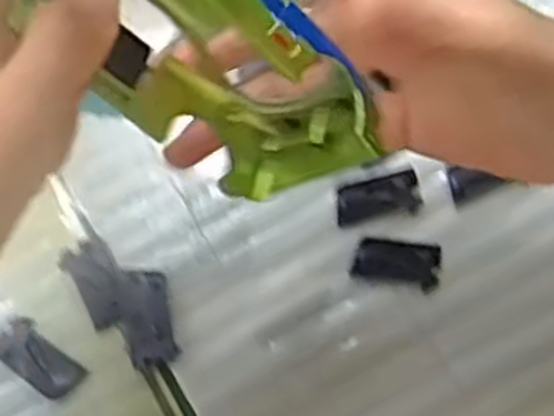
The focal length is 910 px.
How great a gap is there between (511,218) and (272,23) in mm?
168

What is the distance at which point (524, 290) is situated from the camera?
0.344 metres

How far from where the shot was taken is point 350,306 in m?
0.345

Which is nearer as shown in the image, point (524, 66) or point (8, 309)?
point (524, 66)

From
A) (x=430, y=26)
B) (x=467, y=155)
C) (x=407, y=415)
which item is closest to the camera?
(x=430, y=26)

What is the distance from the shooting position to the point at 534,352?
13.36 inches

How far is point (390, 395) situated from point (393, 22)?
17.1 centimetres

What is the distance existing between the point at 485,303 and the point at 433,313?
0.020 m

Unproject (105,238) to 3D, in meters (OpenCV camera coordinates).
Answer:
(-0.067, 0.012, 0.355)

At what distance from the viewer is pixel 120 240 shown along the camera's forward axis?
354 millimetres

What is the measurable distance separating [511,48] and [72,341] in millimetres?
201

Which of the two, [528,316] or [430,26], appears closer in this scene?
[430,26]

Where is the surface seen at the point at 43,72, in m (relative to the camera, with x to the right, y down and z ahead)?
(-0.054, -0.031, 0.213)

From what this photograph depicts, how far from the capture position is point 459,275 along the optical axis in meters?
0.346

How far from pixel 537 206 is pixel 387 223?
5.9cm

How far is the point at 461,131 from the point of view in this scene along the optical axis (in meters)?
0.289

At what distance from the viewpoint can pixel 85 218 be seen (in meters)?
0.357

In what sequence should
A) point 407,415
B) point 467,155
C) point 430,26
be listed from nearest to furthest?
point 430,26
point 467,155
point 407,415

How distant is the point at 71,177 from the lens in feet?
1.192

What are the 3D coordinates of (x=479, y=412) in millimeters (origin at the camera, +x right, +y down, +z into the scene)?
(75, 75, 335)

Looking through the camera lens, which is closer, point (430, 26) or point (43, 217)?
point (430, 26)

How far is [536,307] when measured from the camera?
0.342 metres

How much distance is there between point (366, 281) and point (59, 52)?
170 millimetres
